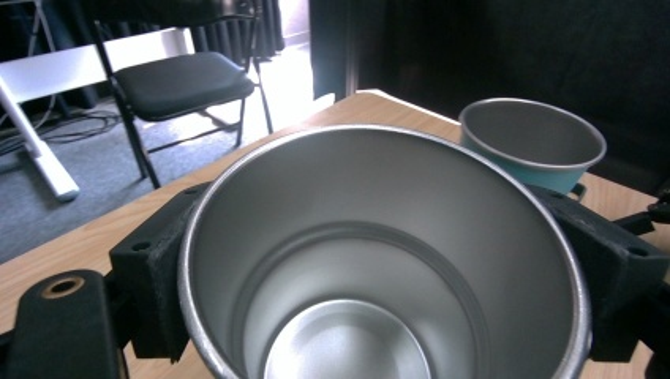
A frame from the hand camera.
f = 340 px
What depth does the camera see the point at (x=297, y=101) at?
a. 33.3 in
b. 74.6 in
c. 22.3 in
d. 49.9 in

b. 74.6 in

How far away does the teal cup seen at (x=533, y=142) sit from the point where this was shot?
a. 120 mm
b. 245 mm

b. 245 mm

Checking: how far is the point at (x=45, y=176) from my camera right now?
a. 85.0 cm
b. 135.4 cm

b. 135.4 cm

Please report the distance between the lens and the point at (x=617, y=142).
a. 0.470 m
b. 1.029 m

b. 1.029 m

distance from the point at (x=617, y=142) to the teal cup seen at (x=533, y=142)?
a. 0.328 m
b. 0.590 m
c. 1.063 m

c. 1.063 m

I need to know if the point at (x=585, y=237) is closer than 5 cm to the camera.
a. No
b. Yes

a. No

